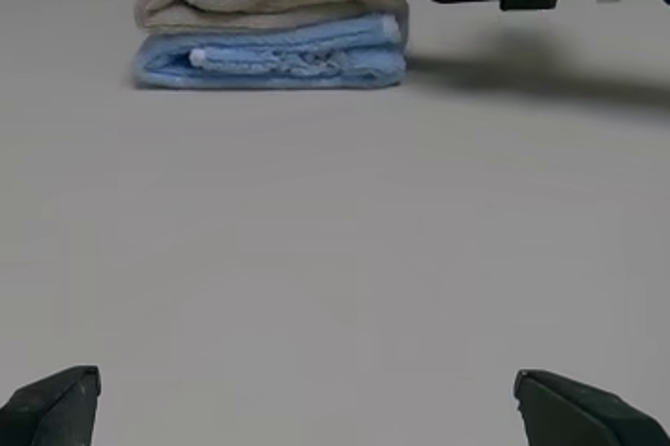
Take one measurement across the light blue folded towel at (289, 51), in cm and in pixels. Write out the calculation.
Physical size ≈ 17.9 cm
Edges: (137, 51), (403, 51)
Size in the image = 403 − 137 = 266 px
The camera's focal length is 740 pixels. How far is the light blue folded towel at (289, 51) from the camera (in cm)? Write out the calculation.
Depth = focal length × physical size / size in the image = 740 × 17.9 / 266 = 49.8 cm
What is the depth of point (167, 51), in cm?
49.9
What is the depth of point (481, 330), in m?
0.285
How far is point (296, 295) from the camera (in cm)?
31.0
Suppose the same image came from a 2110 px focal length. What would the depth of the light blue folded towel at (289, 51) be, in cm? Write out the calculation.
Depth = focal length × physical size / size in the image = 2110 × 17.9 / 266 = 142.0 cm
